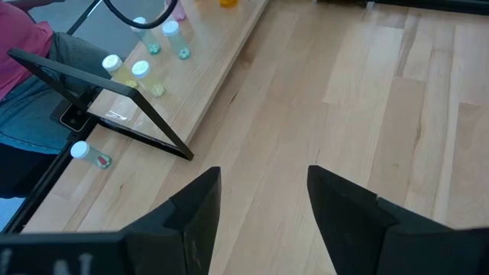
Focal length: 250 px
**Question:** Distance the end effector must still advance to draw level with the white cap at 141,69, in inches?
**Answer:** 10.6

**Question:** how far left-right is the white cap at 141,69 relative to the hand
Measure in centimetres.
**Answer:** left by 15.7

